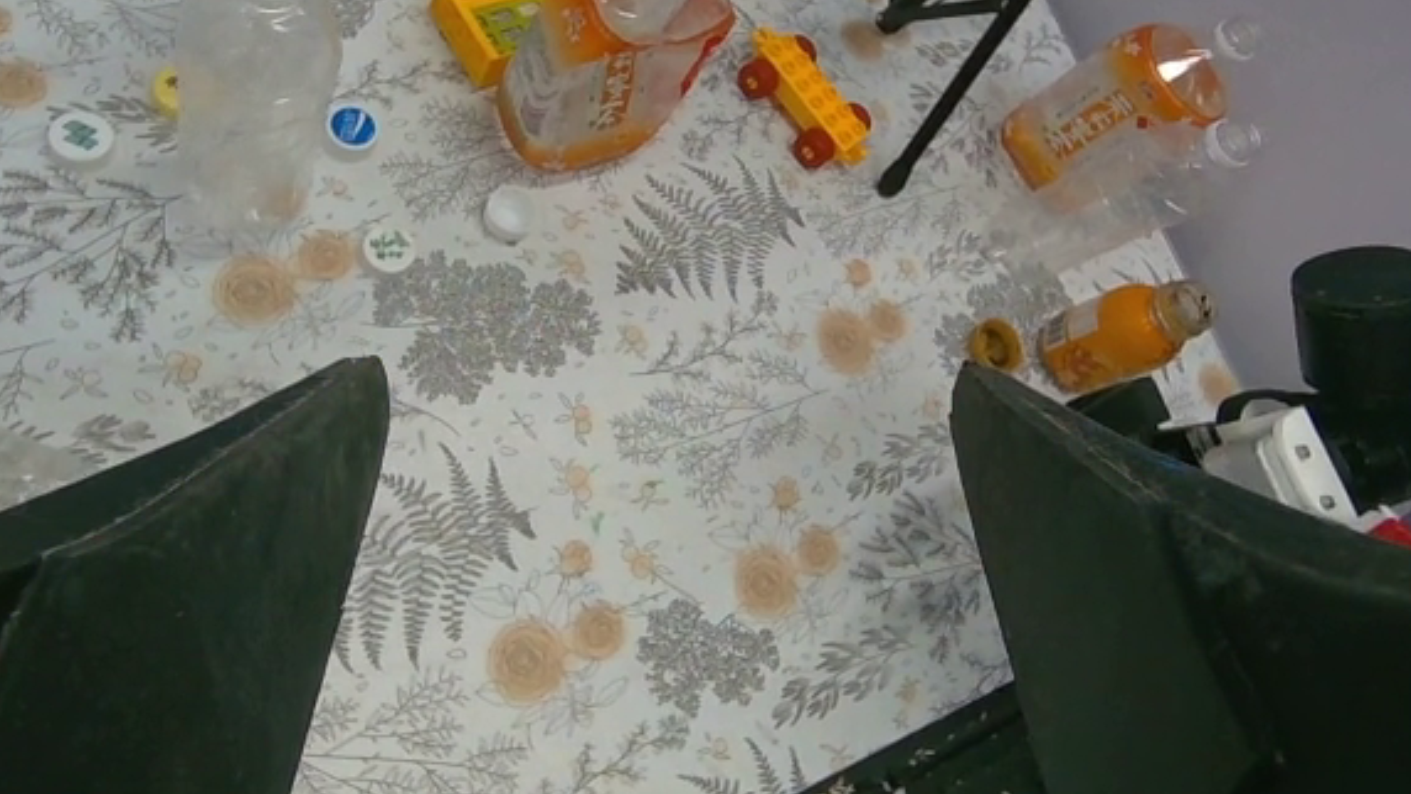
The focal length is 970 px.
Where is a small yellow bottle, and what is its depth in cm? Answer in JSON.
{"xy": [1123, 334], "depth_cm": 66.1}
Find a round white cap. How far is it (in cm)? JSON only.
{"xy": [388, 245], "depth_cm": 53.1}
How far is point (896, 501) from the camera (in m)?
0.62
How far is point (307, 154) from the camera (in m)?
0.46
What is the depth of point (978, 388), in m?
0.14
